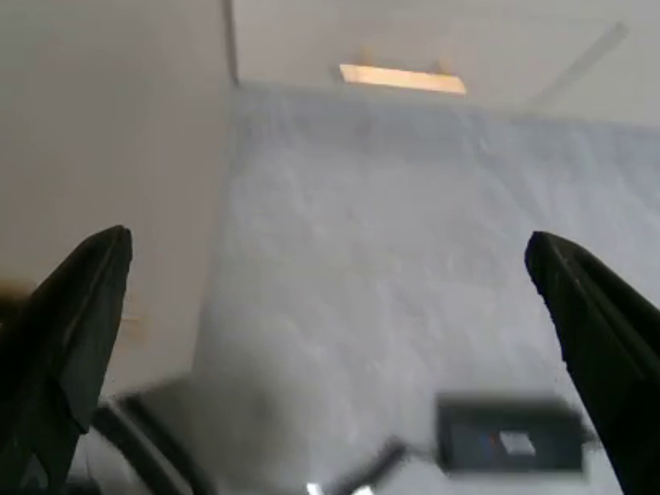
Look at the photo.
How far are the spot at (385,67) and the spot at (345,154) from each other?
[A] 17 centimetres
[B] 29 centimetres
[C] 47 centimetres
[D] 78 centimetres
A

Determine whether the spot at (345,154) or the spot at (385,67) is closer to the camera.
[A] the spot at (345,154)
[B] the spot at (385,67)
B

What's the length of the vector from the spot at (319,313) to the spot at (440,484)?
[A] 139 centimetres
[B] 30 centimetres
[C] 65 centimetres
B

